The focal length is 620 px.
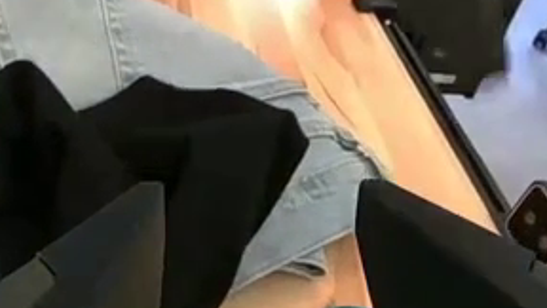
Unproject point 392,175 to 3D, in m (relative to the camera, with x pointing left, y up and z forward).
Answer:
(-0.082, -0.015, 0.454)

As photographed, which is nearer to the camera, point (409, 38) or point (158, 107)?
point (158, 107)

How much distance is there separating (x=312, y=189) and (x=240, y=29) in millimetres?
234

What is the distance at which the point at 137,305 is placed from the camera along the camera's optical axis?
0.280 feet

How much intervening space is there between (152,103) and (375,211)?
0.263 meters

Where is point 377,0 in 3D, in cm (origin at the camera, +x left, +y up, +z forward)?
(-10.2, 15.5, 63.0)

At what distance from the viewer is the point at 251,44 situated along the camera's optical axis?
550mm

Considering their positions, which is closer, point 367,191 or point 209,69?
point 367,191

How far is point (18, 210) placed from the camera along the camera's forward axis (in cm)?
26.5

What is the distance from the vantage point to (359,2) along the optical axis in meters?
0.632

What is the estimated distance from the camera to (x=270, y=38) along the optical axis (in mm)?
561

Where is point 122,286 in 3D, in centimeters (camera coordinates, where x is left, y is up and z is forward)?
(1.9, -1.6, 7.6)

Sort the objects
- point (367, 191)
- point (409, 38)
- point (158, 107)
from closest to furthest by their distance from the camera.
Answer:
point (367, 191)
point (158, 107)
point (409, 38)

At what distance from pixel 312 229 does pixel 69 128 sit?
0.517 feet

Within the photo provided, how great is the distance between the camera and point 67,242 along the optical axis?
78mm

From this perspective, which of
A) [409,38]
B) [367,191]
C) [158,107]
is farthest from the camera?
[409,38]

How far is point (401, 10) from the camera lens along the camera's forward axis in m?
0.195

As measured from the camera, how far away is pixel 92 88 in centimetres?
34.1

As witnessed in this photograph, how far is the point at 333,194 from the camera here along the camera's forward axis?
38.3cm

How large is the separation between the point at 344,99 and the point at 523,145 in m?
1.579

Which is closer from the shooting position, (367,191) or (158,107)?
(367,191)

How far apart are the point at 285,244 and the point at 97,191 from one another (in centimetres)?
12.5

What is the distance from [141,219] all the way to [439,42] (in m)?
0.133
